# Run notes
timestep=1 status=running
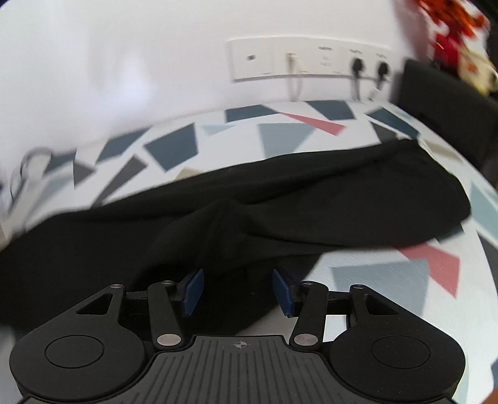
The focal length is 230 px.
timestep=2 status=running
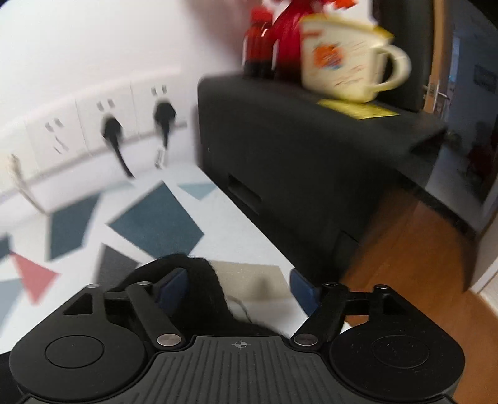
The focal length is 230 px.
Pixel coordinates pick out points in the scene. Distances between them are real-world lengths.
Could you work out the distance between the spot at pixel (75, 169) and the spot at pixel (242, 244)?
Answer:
about 283 mm
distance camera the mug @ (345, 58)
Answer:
about 160 mm
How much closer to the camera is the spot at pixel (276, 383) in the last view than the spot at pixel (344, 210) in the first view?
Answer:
179 mm
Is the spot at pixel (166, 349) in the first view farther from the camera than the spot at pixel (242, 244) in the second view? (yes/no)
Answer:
no
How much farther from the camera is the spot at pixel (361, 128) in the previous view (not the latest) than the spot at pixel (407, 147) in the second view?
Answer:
233 mm
